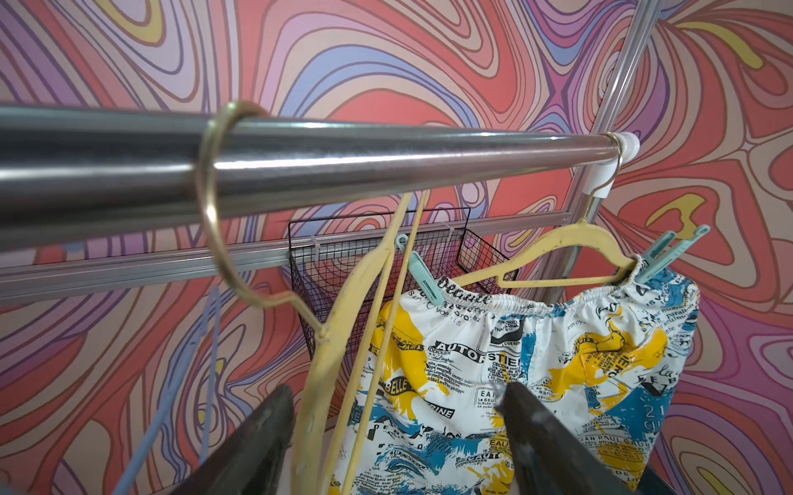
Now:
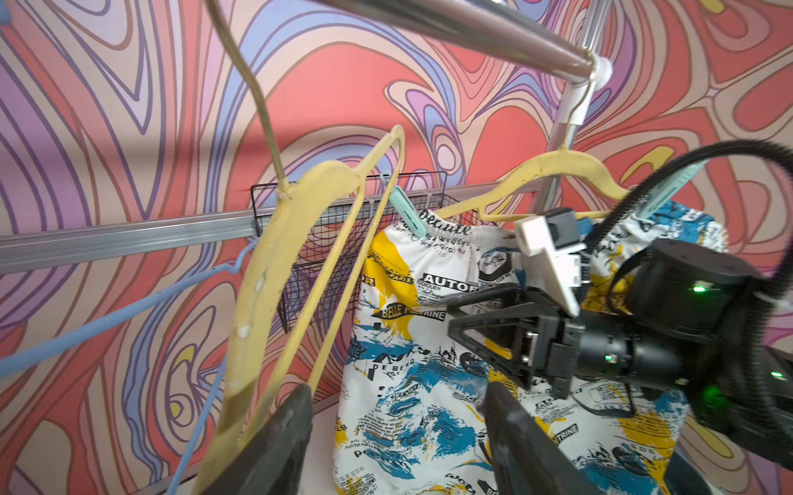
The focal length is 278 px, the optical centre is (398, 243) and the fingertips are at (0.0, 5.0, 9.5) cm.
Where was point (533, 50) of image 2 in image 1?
[553, 160]
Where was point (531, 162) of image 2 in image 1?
[552, 235]
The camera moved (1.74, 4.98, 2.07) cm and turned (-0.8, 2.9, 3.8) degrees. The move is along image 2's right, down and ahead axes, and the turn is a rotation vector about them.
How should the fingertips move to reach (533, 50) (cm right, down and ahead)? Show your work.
In image 1: (553, 160)
Lens distortion: small
With the camera's turn undone = (553, 160) rotated by (0.8, -2.9, -3.8) degrees = (530, 149)
Disparity in y = 149 - 50 = 99 px
Pixels from centre = 149 - 243 = -94 px
Depth = (focal length * move down - pixels from centre * move ahead) / disparity = (278 * 4.98 - (-94) * 2.07) / 99 = (1384.44 - (-194.58)) / 99 = 1579.02 / 99 = 15.9 cm
Right of the camera ~ 7.8 cm
Down from the camera ~ -10.4 cm
Offset = (right, down, depth) - fingertips = (7.8, -10.4, 15.9) - (0.0, 5.0, 9.5) = (7.8, -15.4, 6.4) cm
Would closing now pinch that exact spot? no
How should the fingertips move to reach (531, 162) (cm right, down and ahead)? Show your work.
In image 1: (552, 235)
Lens distortion: small, but non-square pixels can throw off triangulation
Depth ~ 27.4 cm
Right of the camera ~ 13.2 cm
Down from the camera ~ -7.5 cm
Offset = (right, down, depth) - fingertips = (13.2, -7.5, 27.4) - (0.0, 5.0, 9.5) = (13.2, -12.5, 17.9) cm
Would closing now pinch that exact spot? no
